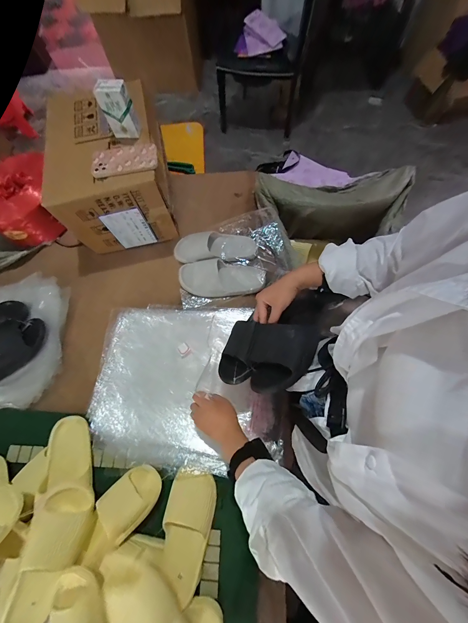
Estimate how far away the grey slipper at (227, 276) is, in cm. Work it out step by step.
Edges: (178, 278), (265, 278)
Real size across the line of sight ≈ 25.7 cm
Apparent size = 265 - 178 = 87 px
Focal length ≈ 250 px
Depth = focal length · real size / apparent size = 250 · 25.7 / 87 = 73.9 cm
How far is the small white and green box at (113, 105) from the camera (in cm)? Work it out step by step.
Edges: (105, 79), (129, 138)
Real size across the line of sight ≈ 15.1 cm
Apparent size = √((129 - 105)² + (138 - 79)²) = 64 px
Depth = focal length · real size / apparent size = 250 · 15.1 / 64 = 59.0 cm
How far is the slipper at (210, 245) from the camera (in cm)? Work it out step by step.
Edges: (174, 249), (256, 245)
Real size across the line of sight ≈ 25.7 cm
Apparent size = √((256 - 174)² + (249 - 245)²) = 82 px
Depth = focal length · real size / apparent size = 250 · 25.7 / 82 = 78.4 cm
